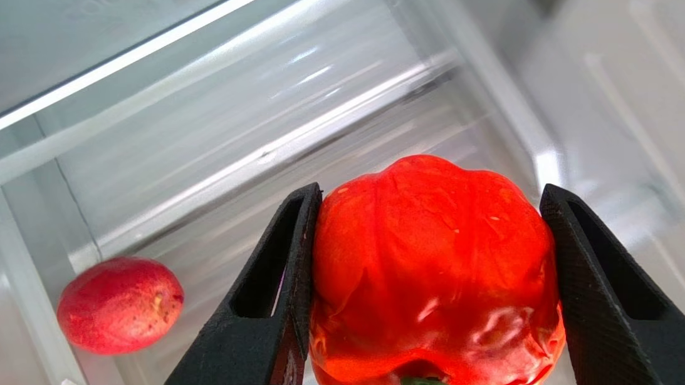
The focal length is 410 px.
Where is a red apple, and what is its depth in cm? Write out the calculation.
Location: (120, 306)
Endpoints: (99, 263), (141, 348)
Apparent size = √((141 - 99)² + (348 - 263)²) = 95 px
True size ≈ 7.8 cm
Distance = focal length · true size / apparent size = 410 · 7.8 / 95 = 33.7 cm
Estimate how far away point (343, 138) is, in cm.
41.6
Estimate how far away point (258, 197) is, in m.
0.403
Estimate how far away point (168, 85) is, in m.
0.407
